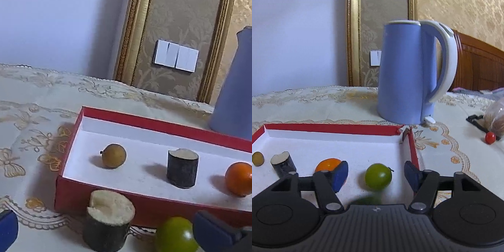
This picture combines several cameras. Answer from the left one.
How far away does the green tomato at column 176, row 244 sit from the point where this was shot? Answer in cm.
17.7 centimeters
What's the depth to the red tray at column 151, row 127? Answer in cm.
37.7 centimeters
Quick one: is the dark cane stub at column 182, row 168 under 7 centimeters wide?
yes
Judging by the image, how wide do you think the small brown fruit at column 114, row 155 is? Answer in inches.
1.1 inches
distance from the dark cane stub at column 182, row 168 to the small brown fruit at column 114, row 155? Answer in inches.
2.9 inches
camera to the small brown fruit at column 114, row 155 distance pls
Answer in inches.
11.4 inches
